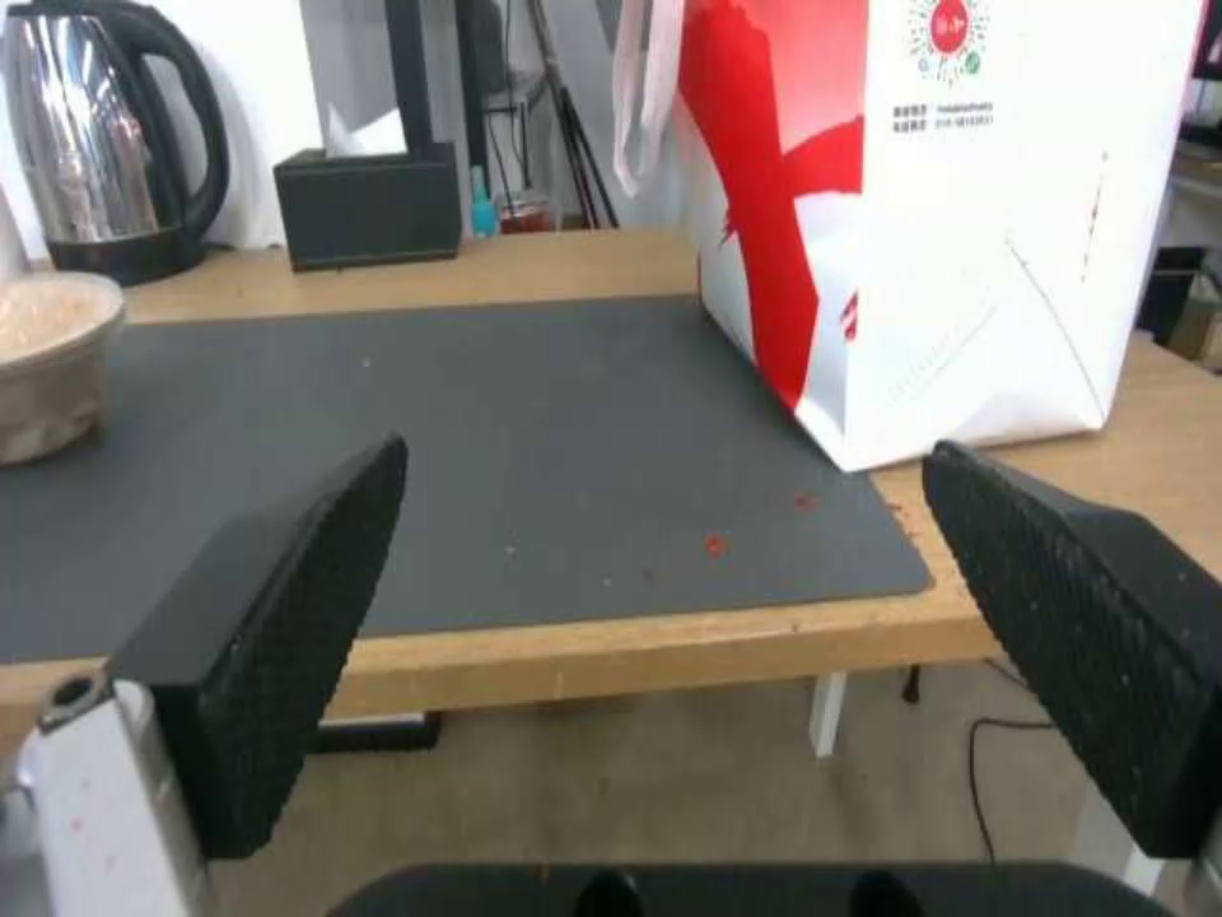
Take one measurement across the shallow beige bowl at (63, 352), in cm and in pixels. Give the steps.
Actual size ≈ 12.5 cm
Edge pixels: (63, 273), (63, 447)
Size in the image = 447 - 273 = 174 px
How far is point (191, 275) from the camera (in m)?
0.758
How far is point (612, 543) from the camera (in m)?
0.347
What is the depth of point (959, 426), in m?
0.388
